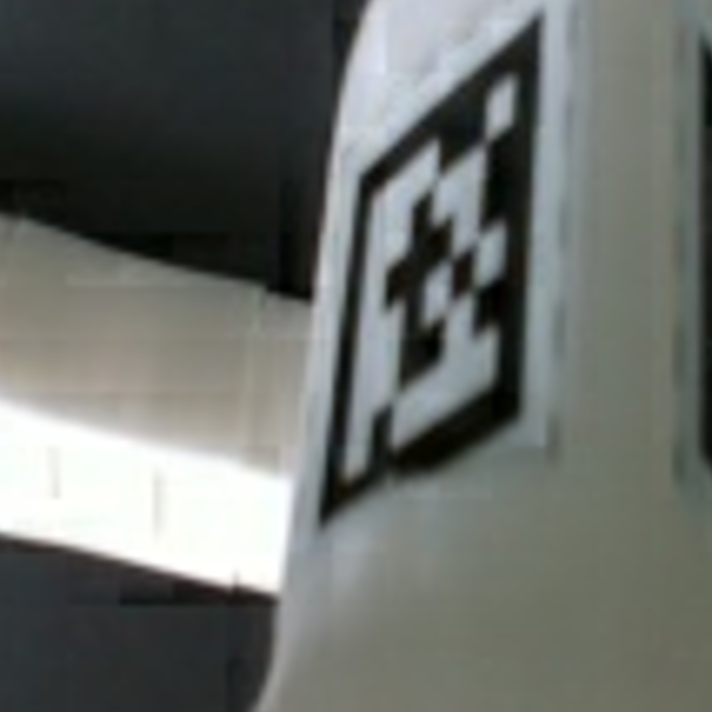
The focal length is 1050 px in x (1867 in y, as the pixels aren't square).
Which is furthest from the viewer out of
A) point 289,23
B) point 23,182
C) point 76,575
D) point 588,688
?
point 76,575

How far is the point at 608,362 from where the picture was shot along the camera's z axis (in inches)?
2.91

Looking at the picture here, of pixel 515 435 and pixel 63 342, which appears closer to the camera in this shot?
pixel 515 435

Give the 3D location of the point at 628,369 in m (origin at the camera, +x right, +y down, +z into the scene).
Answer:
(0.019, 0.001, 0.074)

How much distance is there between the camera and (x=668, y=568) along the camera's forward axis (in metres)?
0.07

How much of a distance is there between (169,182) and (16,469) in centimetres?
4.4

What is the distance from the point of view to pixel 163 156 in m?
0.22

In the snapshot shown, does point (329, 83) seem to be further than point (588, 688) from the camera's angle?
Yes

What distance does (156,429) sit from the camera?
8.35 inches

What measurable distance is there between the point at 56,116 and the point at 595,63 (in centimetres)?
15.7

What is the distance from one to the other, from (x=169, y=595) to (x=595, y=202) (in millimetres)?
205

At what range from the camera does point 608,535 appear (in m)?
0.07

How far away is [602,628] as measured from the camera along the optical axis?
6.6 centimetres

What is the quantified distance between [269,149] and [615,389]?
0.15 metres

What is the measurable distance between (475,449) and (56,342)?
16.0 cm

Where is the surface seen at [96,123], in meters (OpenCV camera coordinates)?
(-0.052, -0.026, 0.218)

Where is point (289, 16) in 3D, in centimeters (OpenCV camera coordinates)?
(-1.2, -3.6, 20.3)

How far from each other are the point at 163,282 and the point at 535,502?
0.549ft

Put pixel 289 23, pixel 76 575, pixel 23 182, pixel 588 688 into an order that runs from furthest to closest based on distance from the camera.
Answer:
pixel 76 575
pixel 23 182
pixel 289 23
pixel 588 688

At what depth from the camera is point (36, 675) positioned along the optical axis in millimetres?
286

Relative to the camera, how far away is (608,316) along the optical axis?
75 millimetres

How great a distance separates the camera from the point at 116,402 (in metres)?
0.21

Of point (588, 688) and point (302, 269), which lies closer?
point (588, 688)
